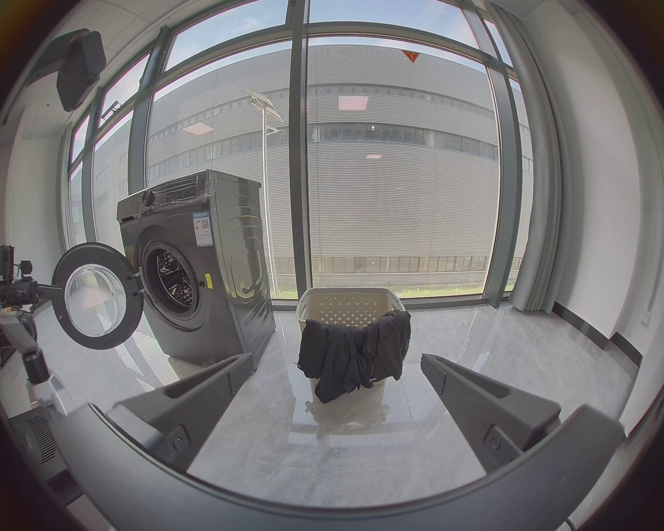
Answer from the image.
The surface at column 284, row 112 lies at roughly 88.6 centimeters from the camera.
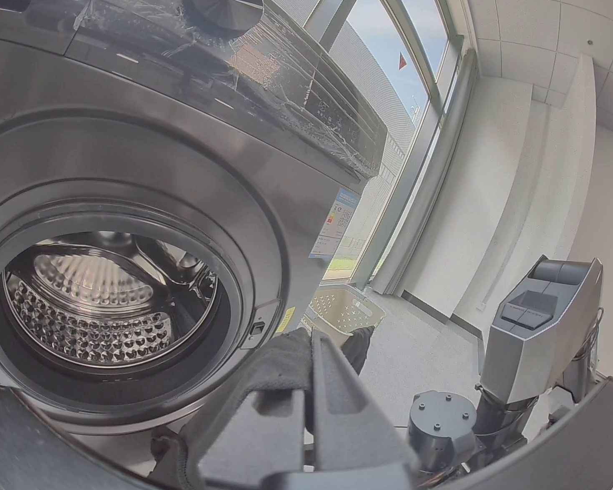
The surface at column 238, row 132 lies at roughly 16.2 centimeters from the camera.
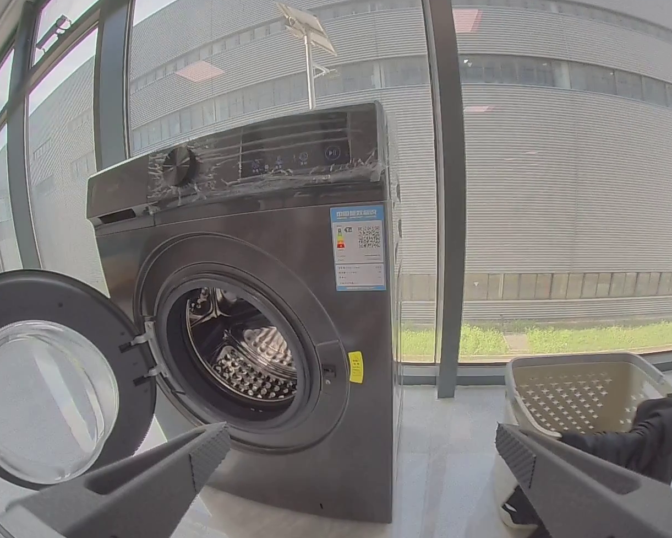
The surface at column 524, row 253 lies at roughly 88.6 centimeters from the camera.
